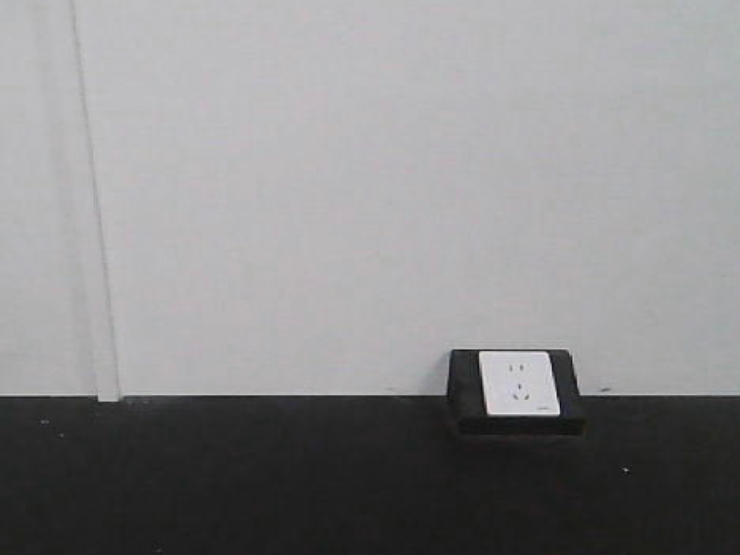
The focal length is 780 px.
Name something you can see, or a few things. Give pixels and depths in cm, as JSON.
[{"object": "black white power socket box", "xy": [490, 392], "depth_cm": 92.5}]
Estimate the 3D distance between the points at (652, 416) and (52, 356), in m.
0.76
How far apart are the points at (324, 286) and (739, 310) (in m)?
0.51
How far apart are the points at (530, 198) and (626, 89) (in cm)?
15.1
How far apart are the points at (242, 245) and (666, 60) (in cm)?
50.7
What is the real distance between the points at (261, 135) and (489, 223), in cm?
28.3
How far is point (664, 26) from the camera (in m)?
0.82
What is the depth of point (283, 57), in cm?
83.3
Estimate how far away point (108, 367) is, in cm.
97.4
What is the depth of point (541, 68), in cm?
84.2
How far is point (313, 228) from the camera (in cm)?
91.6
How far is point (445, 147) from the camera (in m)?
0.87
